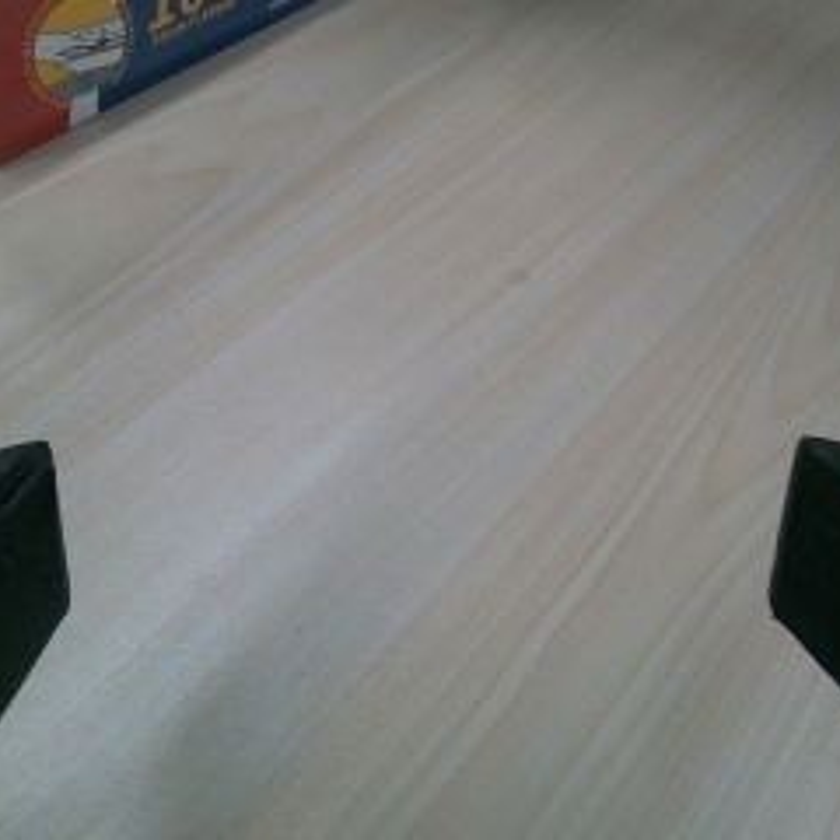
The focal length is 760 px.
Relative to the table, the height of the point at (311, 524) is 0cm.
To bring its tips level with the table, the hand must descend 7cm.
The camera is 17cm above the table.
